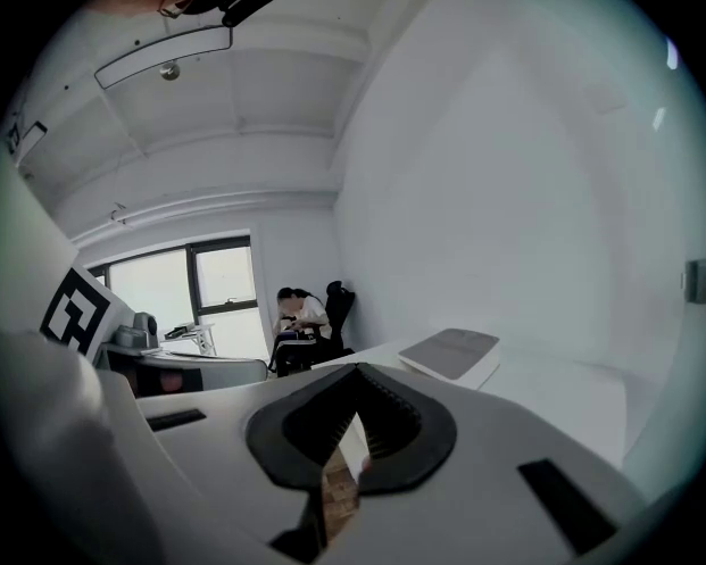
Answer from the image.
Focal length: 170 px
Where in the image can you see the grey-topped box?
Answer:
(453, 352)
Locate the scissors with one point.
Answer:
no scissors in this image
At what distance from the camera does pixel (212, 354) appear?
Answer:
6.1 feet
